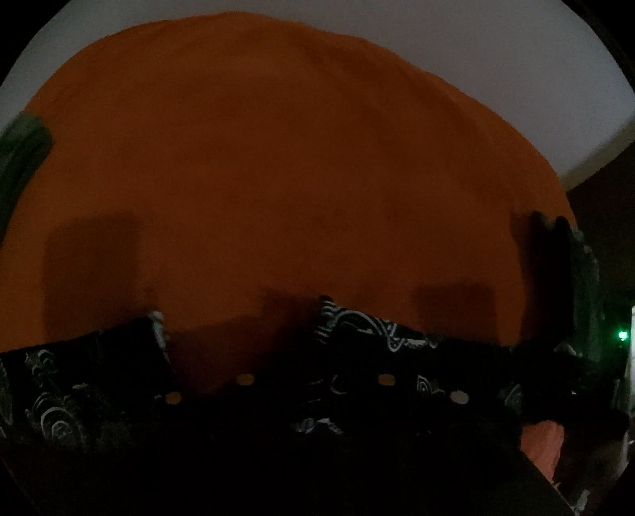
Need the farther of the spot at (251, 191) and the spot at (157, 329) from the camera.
The spot at (251, 191) is more distant.
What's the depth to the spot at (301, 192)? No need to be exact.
That's 150 mm.
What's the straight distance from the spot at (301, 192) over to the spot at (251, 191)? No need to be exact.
Roughly 32 mm in a straight line.
